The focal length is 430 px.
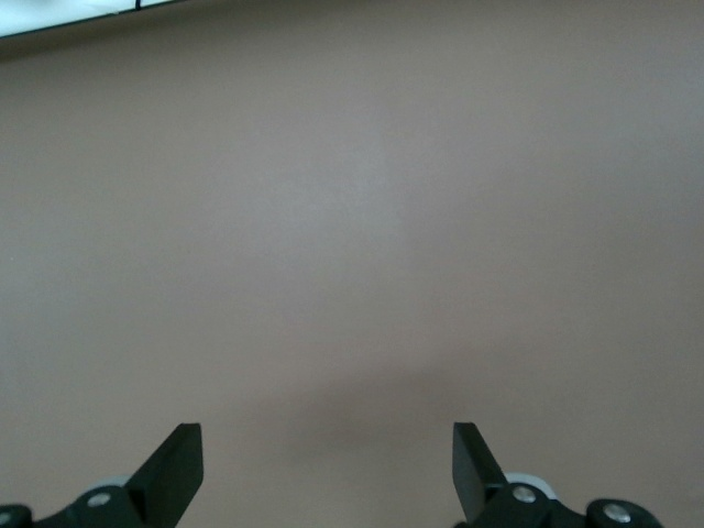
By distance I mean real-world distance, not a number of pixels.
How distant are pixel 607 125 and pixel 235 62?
0.566 metres

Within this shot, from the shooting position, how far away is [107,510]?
99mm

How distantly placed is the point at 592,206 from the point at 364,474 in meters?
0.532

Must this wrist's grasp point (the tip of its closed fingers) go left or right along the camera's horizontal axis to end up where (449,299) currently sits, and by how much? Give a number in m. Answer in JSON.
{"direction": "right", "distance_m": 0.151}

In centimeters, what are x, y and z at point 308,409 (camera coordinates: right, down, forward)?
(-7.0, 21.1, 63.9)

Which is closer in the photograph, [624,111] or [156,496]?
[156,496]

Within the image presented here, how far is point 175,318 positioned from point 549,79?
665 millimetres

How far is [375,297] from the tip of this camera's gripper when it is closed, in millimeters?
475

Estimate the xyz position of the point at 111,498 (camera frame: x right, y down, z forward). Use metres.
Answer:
(-0.060, 0.057, 0.104)

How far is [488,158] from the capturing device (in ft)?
2.088

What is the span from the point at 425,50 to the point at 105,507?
2.216 feet

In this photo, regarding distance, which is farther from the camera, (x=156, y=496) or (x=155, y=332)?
(x=155, y=332)

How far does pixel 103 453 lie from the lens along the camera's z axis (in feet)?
2.085

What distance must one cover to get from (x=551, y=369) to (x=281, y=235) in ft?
1.491

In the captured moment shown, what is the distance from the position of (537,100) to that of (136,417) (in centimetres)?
76.7

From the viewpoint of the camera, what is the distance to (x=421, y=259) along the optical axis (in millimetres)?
637

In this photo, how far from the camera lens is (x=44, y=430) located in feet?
2.079

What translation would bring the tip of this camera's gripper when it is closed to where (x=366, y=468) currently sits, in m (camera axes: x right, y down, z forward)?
(0.028, 0.239, 0.477)

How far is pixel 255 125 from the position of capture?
0.631m

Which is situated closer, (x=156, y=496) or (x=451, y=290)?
(x=156, y=496)

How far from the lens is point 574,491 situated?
2.114 ft

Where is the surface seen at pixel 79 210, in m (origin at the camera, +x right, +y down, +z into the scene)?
(-0.410, -0.087, 0.629)

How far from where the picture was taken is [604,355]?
0.643 m

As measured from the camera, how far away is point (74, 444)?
63.5cm

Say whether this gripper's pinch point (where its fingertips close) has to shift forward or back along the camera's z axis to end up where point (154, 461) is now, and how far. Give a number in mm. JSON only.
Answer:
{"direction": "back", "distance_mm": 44}
